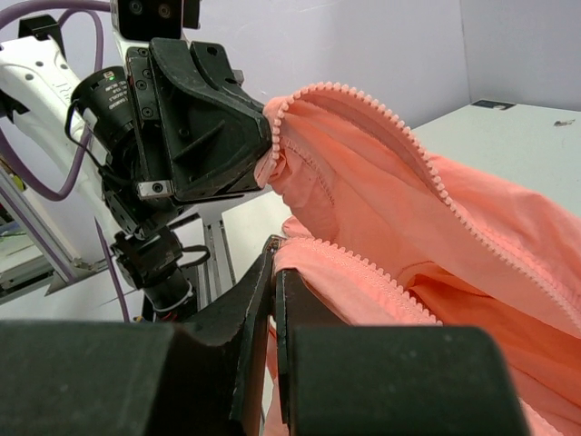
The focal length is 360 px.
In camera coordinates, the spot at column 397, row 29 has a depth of 78.6 cm.
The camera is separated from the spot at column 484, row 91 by 85.5 cm.
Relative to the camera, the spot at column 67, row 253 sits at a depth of 78.6 cm.
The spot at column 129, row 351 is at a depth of 3.2 cm.
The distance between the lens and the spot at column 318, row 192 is 20.1 cm.
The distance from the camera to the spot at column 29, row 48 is 35.8 cm.
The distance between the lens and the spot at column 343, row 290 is 11.6 cm.
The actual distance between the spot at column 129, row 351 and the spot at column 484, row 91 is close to 101.1 cm.
